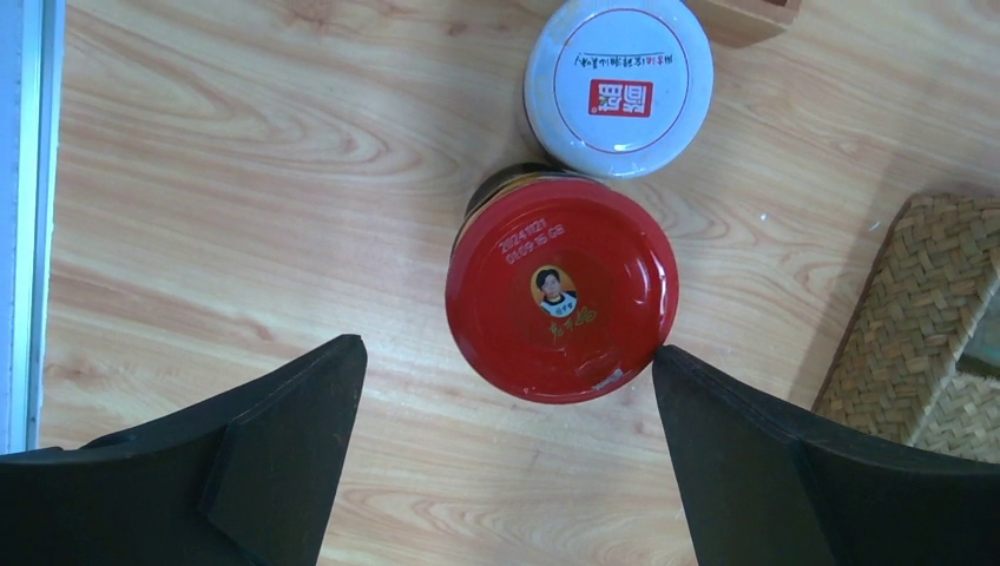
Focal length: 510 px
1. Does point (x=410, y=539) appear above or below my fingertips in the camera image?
In the camera image, point (x=410, y=539) is below the fingertips.
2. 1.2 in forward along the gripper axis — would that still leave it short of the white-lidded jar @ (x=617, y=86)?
Yes
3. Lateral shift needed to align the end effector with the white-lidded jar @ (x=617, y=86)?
Just about 3 cm right.
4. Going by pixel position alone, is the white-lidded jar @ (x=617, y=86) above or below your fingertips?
The white-lidded jar @ (x=617, y=86) appears above the fingertips in the image.
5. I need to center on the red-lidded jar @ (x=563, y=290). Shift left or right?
Right, as far as I can tell.
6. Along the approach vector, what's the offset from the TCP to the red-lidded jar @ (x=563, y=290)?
Still 1 cm.
